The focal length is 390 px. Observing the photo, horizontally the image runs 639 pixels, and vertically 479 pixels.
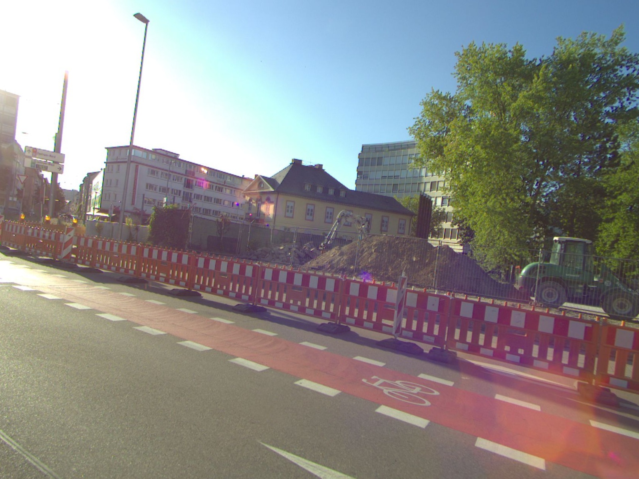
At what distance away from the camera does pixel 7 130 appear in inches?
2470

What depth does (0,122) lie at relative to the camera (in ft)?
203

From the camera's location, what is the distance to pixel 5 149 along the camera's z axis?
2313 inches

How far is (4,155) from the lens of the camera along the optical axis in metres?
57.7

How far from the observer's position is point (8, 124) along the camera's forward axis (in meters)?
62.6

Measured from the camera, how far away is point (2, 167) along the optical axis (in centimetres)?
5655
